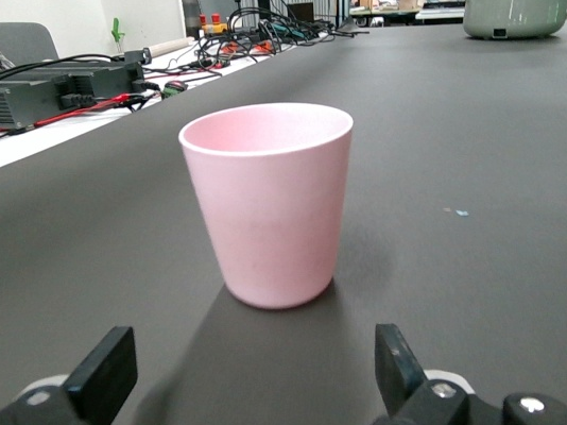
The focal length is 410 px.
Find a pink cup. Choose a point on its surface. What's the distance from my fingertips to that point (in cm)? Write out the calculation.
Where the fingertips would meet: pixel (258, 353), depth ≈ 16.4 cm
Pink cup: pixel (267, 164), depth ≈ 14.8 cm
Ahead = object depth − fingertip depth = 14.8 − 16.4 = -1.6 cm
Right of the fingertips ≈ 0.4 cm
Down from the fingertips ≈ -7.4 cm
Distance = √(ahead² + right² + down²) = √((-1.6)² + 0.4² + (-7.4)²) = 7.6 cm
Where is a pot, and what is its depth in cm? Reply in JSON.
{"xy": [521, 1], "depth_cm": 98.1}
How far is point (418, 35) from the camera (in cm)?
127.0
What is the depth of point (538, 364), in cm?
15.5
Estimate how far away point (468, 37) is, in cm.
114.6
